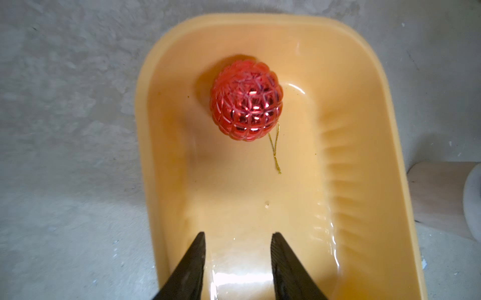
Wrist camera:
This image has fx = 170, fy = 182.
Tell me the x, y, z offset in inches from the gripper's fingertips to the lattice red bauble, along camera axes x right, y down, z forward.
Answer: (0.2, -3.4, 0.9)
